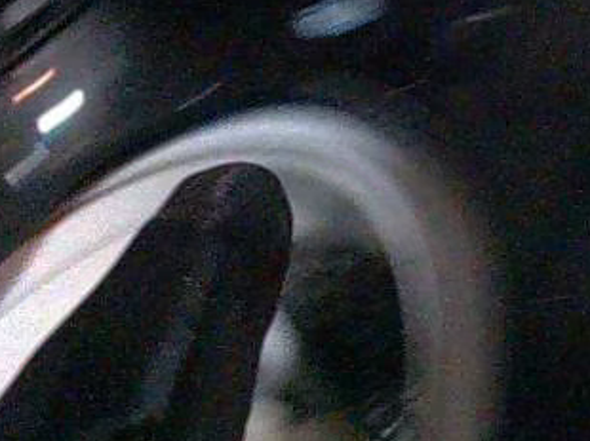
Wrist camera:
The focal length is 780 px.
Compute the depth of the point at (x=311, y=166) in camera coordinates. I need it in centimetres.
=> about 42.9 cm
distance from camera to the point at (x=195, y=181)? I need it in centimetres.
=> about 9.7 cm
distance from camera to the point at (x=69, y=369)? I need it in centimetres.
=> about 7.0 cm
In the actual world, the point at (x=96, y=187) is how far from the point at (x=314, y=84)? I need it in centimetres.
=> about 18.9 cm
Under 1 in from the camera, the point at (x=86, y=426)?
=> nope
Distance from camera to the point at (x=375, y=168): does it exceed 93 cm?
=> nope
